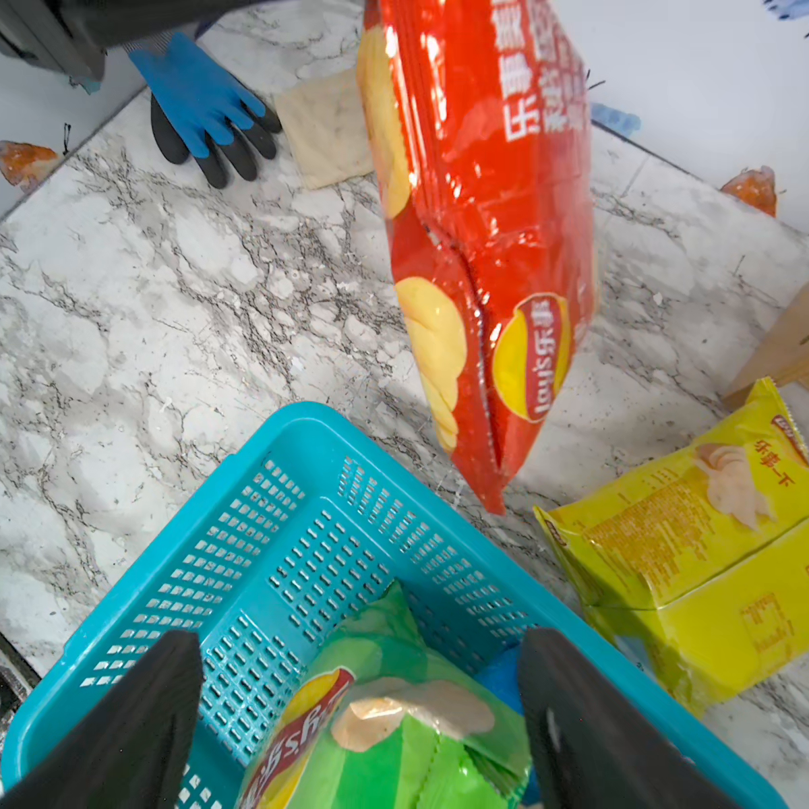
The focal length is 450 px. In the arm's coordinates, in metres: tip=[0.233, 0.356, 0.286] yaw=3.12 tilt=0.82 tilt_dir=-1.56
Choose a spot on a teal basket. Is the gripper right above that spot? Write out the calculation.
Teal basket: at (258, 503)
Where the gripper would land: (359, 604)
Offset right in the picture ≈ -0.070 m
Offset up in the picture ≈ 0.062 m
Picture right, in the arm's axes = (cos(yaw), sin(yaw)) = (cos(3.12), sin(3.12)) = (-1.000, 0.022)
Picture up, in the arm's axes = (-sin(yaw), cos(yaw)) = (-0.022, -1.000)
Move = offset right × picture right + offset up × picture up = -0.070 × (-1.000, 0.022) + 0.062 × (-0.022, -1.000) = (0.069, -0.064) m
Target = tip + move = (0.233, 0.356) + (0.069, -0.064) = (0.302, 0.292) m
Distance to move = √(0.069² + (-0.064)²) = 0.094 m
Lined up (within 0.02 m)? 0.094 ≥ 0.02, so no
